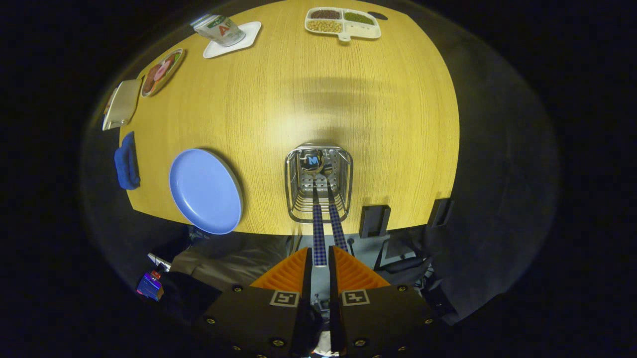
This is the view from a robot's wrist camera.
Okay, the blue plate at <205, 192> versus the wooden table at <348, 114>: which one's closer to the camera? Return JSON.

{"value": "wooden table"}

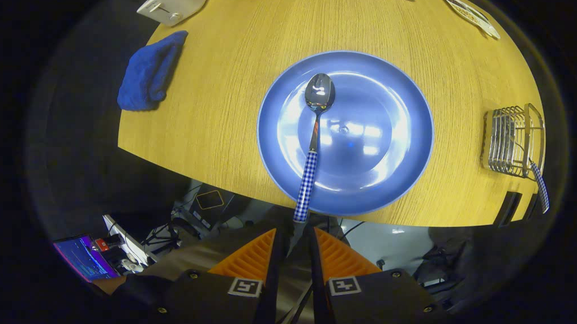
Okay, pixel <232, 72> versus the plate at <383, 174>: which one's closer to the camera? Return JSON.

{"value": "plate at <383, 174>"}

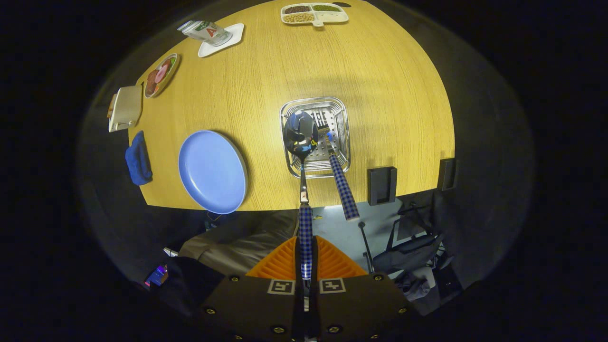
Okay, the plate at <212, 171> versus the holder at <343, 124>: which one's closer to the camera? Return JSON.

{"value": "holder"}

